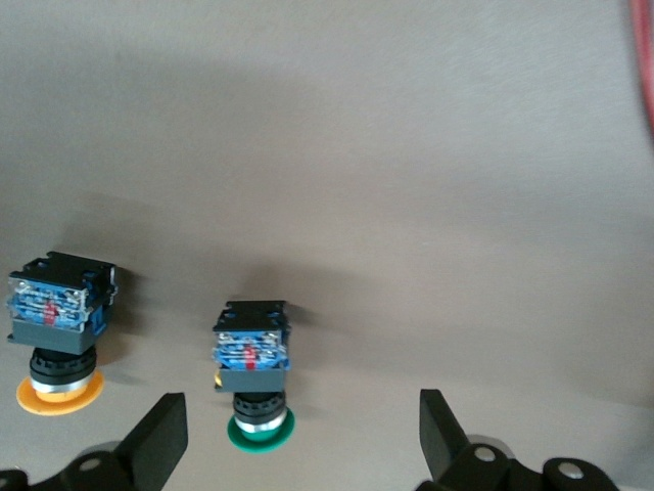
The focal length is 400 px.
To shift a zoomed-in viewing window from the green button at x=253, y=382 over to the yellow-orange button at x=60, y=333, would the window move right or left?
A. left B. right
A
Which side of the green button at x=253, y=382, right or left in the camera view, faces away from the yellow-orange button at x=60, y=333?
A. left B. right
B
